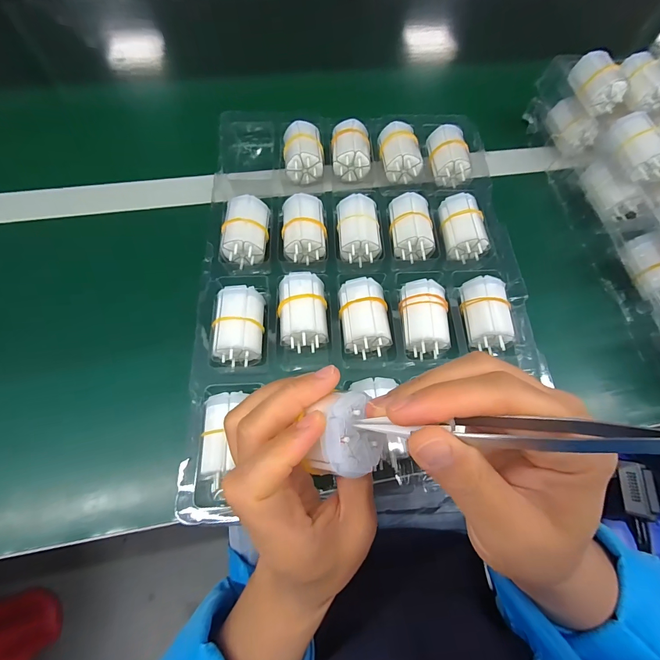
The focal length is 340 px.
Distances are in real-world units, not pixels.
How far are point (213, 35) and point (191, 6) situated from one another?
0.348 ft

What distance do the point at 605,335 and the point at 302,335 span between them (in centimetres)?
30.1

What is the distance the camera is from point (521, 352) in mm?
286

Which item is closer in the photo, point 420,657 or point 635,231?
point 420,657

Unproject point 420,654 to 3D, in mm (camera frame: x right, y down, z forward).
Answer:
(53, 190, 189)

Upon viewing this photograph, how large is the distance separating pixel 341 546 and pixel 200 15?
1.765m

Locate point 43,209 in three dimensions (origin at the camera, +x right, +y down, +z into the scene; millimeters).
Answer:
(-455, -191, 578)

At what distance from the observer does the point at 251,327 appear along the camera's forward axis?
0.273 meters

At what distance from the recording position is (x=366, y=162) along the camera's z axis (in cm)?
35.4

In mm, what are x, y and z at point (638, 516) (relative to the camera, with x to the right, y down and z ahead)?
(419, 254, 431)

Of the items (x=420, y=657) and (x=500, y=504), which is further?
(x=420, y=657)

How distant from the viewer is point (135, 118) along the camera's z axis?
4.155 feet

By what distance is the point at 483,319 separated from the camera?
0.907 ft

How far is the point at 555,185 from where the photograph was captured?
37.8 cm

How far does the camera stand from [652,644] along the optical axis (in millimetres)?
168

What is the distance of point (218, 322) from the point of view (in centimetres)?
27.4

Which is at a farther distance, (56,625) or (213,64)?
(213,64)

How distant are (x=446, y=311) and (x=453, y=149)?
0.620 feet

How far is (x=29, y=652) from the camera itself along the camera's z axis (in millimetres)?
629

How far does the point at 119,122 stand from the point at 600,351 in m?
1.527

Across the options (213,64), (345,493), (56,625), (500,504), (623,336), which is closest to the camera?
(500,504)

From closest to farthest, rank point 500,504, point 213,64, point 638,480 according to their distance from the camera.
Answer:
1. point 500,504
2. point 638,480
3. point 213,64

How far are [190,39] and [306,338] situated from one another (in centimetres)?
163.5
